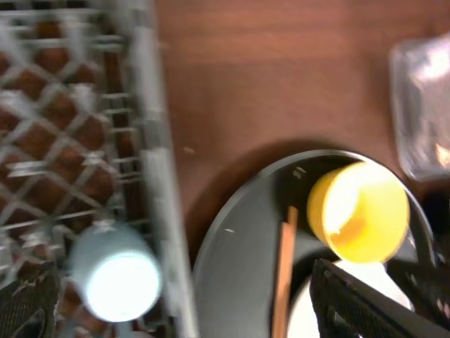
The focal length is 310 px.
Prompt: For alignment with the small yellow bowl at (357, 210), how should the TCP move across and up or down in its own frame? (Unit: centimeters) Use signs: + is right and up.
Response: (22.6, -15.4)

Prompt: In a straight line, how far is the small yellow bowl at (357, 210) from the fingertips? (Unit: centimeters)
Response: 38.1

